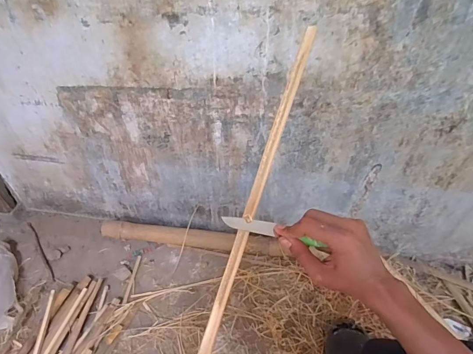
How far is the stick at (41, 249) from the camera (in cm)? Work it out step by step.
Edges: (29, 222), (54, 281)
Real size ≈ 24.2 cm
Size in pixels = sqrt((54 - 29)^2 + (281 - 222)^2) = 64 px
Focal length ≈ 340 px
Depth = focal length * real size / size in pixels = 340 * 24.2 / 64 = 128.6 cm
